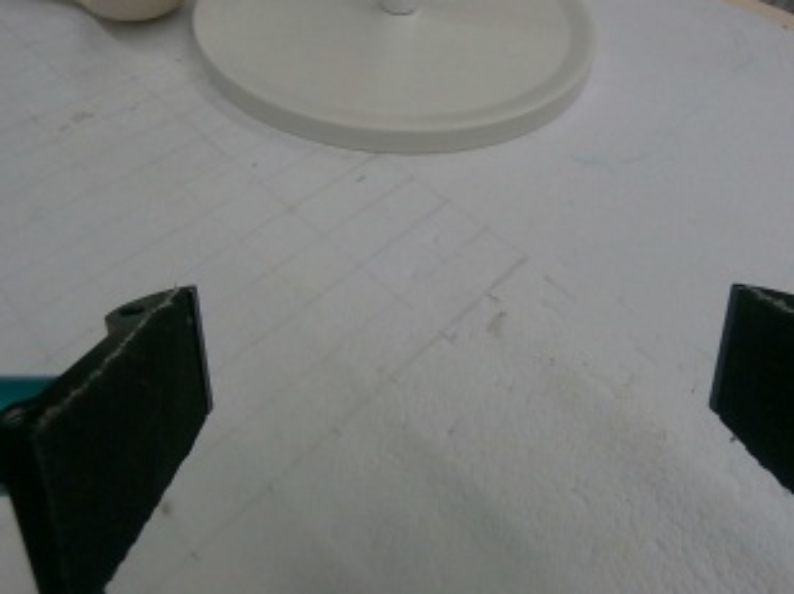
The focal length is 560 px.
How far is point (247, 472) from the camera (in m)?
0.151
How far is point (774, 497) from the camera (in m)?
0.153
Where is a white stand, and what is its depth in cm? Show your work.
Location: (441, 78)
Edge pixels: (211, 66), (587, 66)
Size in pixels = 587 - 211 = 376 px
Actual size ≈ 17.4 cm
Distance from the camera = focal length × actual size / size in pixels = 560 × 17.4 / 376 = 25.9 cm
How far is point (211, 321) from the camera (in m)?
0.180
